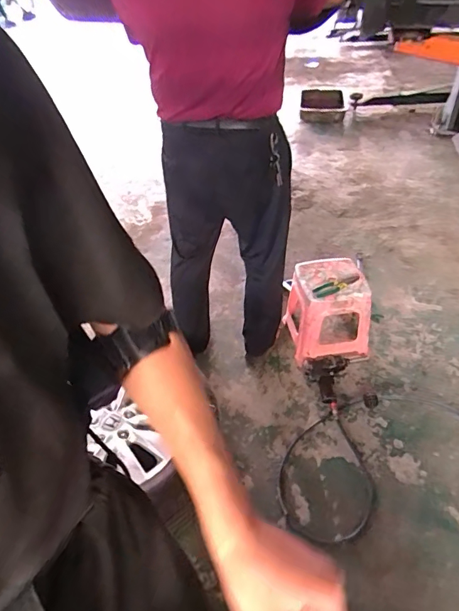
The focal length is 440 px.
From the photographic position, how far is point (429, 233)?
2272 mm

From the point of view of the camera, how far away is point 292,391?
1571 millimetres

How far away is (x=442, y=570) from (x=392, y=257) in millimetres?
1327

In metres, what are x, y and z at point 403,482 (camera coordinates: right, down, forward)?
(0.528, 0.537, 1.316)

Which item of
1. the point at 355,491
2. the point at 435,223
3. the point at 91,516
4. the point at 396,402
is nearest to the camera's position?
the point at 91,516

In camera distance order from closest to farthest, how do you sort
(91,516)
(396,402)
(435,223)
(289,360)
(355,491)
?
(91,516) < (355,491) < (396,402) < (289,360) < (435,223)

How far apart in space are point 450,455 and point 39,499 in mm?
1420

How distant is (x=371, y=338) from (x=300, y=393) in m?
0.41

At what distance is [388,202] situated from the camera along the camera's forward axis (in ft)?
7.81

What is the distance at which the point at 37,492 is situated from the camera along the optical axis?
26.2 cm

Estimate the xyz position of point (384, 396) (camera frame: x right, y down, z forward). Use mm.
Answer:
(545, 318, 1522)

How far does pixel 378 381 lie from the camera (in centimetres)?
159.6

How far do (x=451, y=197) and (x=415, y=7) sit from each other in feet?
4.36

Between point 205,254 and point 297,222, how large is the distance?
0.97 metres

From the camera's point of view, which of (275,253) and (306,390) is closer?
(275,253)

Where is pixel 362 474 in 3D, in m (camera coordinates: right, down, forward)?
(0.413, 0.524, 1.347)

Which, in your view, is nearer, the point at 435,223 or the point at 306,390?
the point at 306,390

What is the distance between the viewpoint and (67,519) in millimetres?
293

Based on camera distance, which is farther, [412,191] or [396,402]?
[412,191]

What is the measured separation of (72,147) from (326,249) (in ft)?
6.68

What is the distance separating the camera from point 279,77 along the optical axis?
107.6cm

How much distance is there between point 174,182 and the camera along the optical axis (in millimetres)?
1335

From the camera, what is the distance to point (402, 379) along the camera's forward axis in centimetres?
159.0
